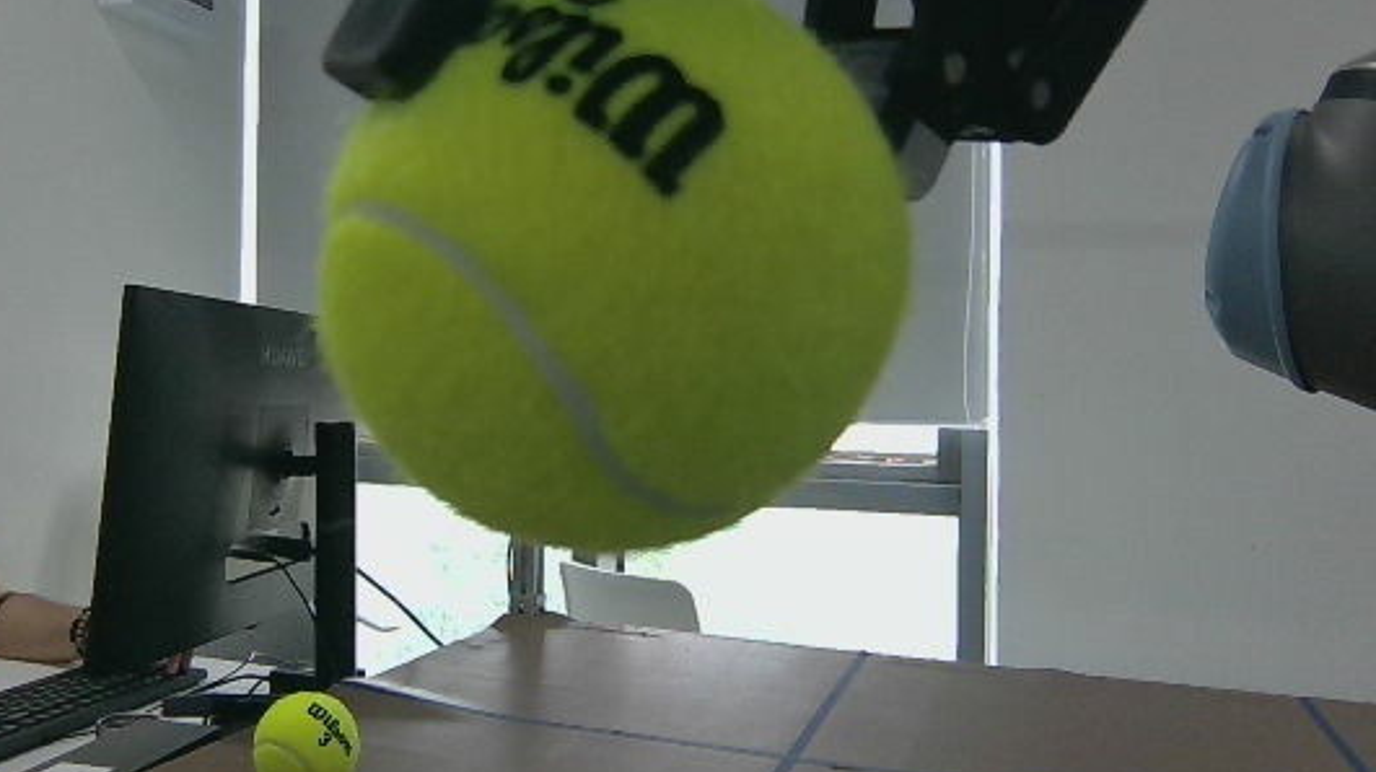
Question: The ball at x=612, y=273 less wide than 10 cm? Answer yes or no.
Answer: Yes

